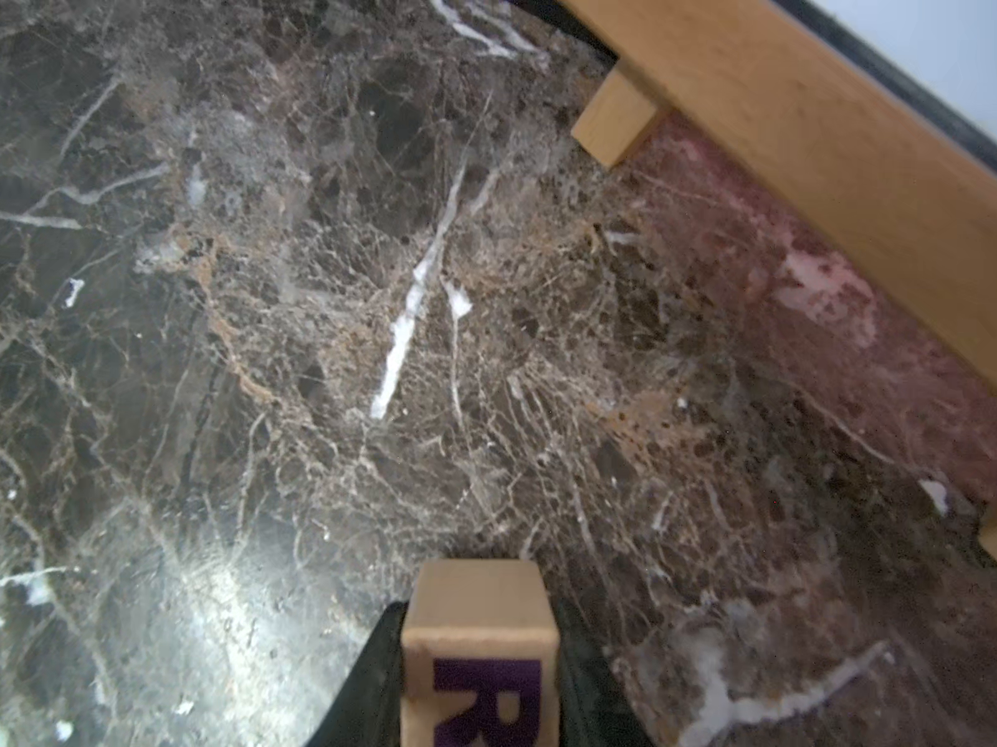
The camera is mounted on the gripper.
<question>Tell me the distance from the viewpoint to the light-wood letter block at pixel <480, 653>. I need it in inches. A rough figure will do.</question>
<answer>~3 inches</answer>
